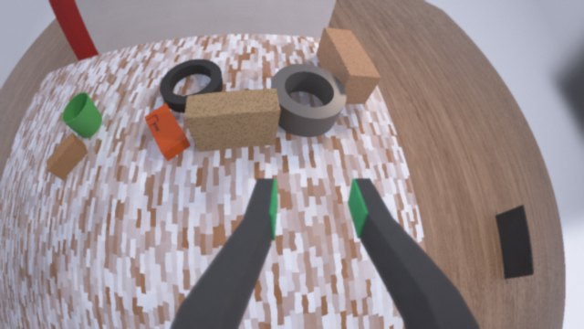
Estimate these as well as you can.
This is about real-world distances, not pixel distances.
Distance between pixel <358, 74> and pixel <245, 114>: 190 millimeters
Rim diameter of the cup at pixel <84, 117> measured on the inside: 61 millimeters
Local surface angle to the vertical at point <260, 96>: 90 deg
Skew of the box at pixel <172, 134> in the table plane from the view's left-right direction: 49 deg
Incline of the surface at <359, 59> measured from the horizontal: 0 deg
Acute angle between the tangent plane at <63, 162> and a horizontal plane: 89 deg
